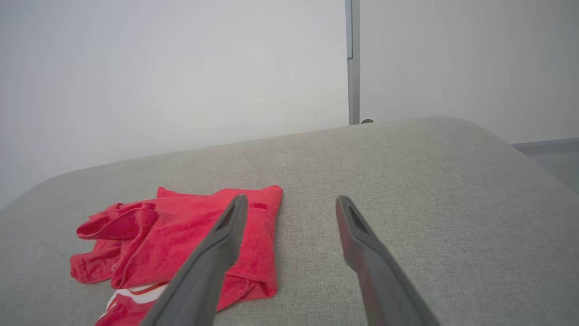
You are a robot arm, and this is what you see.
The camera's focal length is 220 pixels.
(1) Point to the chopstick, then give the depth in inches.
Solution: Chopstick not visible.
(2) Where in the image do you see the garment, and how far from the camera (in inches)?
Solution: (181,236), 7.9 in
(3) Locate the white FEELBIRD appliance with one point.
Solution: Not visible.
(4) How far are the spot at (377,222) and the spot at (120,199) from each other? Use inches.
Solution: ~15.7 in.
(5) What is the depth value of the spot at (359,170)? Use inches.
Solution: ~12.6 in.
